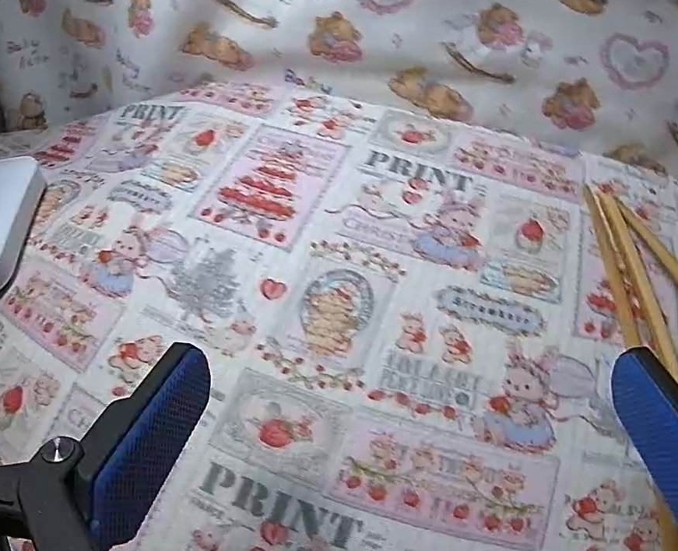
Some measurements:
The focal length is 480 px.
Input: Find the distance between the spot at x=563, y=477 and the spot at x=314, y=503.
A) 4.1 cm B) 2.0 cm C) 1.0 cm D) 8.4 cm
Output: D) 8.4 cm
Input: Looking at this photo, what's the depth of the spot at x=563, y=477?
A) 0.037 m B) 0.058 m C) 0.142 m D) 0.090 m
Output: C) 0.142 m
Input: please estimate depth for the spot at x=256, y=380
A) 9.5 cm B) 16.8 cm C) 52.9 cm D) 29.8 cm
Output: B) 16.8 cm
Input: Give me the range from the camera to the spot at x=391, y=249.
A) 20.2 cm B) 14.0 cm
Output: A) 20.2 cm
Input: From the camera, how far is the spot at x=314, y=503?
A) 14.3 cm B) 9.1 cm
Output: A) 14.3 cm
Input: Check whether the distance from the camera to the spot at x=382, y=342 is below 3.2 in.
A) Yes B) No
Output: B) No
